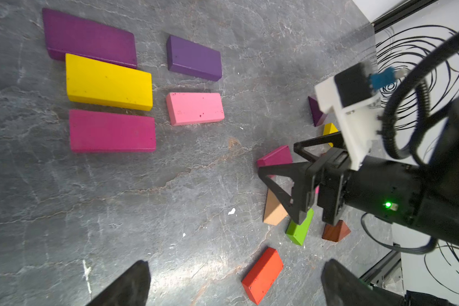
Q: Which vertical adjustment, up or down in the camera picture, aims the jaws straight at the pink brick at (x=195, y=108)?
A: up
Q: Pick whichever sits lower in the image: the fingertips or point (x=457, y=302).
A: point (x=457, y=302)
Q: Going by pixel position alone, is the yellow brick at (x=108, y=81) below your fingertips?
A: no
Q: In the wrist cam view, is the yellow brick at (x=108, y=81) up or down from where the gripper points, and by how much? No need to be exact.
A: 8 cm up
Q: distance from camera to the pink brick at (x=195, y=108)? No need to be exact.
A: 20 cm
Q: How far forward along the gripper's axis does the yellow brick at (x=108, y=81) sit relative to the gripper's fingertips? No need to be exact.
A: 10 cm
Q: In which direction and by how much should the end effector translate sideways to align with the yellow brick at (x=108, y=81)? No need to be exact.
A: 10 cm left
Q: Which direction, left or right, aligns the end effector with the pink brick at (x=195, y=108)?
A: left
